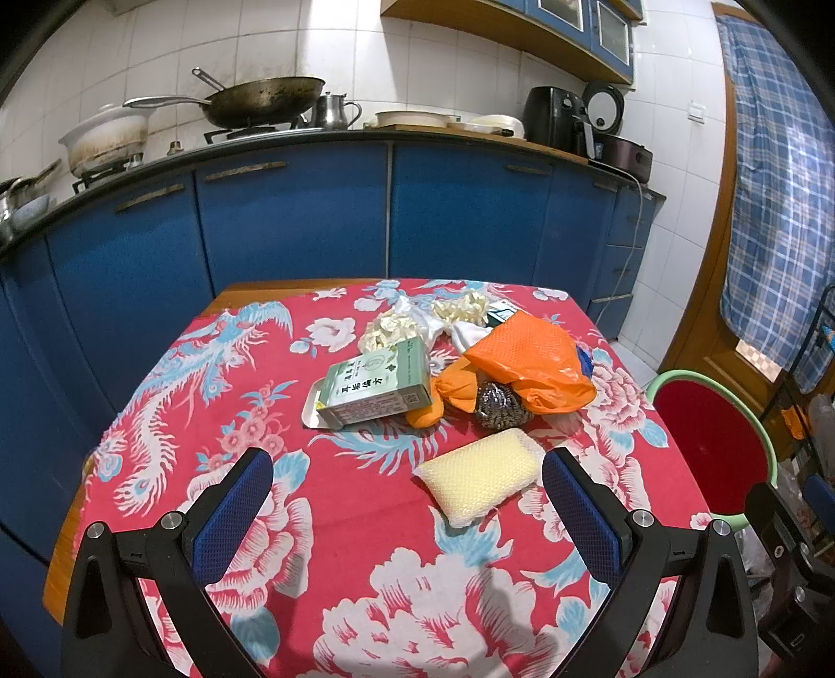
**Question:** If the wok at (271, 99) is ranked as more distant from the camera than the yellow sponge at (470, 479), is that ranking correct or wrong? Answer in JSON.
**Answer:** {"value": "correct"}

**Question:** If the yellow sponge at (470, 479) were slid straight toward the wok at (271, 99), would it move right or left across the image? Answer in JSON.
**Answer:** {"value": "left"}

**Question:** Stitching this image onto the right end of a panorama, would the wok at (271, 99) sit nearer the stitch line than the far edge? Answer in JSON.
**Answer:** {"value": "yes"}

